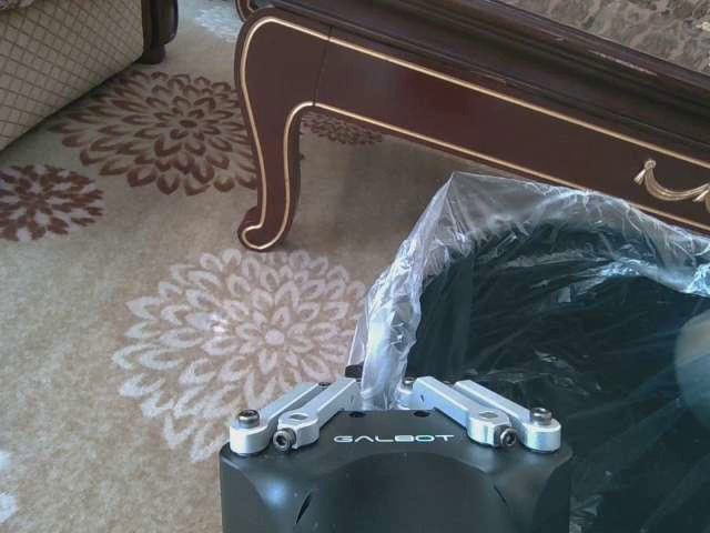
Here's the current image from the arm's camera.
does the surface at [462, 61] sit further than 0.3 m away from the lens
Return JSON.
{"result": true}
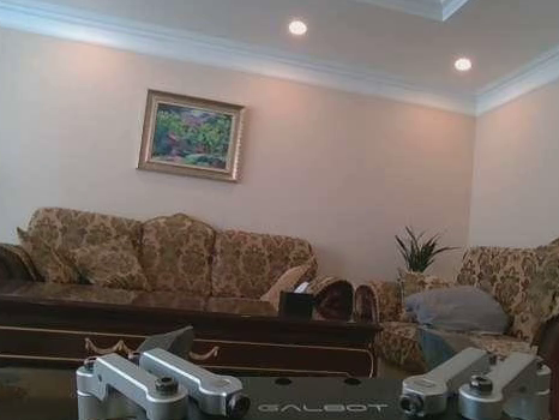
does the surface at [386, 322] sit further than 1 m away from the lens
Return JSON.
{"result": true}
